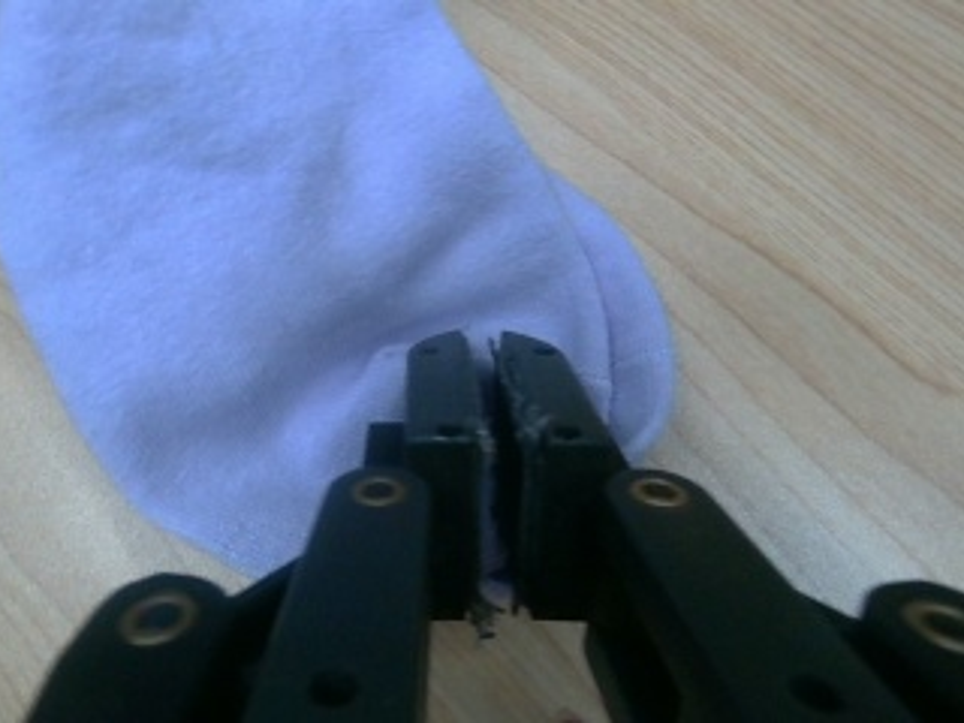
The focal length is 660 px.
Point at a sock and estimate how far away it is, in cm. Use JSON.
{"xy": [275, 203], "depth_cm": 10.8}
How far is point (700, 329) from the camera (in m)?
0.12
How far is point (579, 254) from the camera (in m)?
0.10
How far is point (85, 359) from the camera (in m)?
0.10
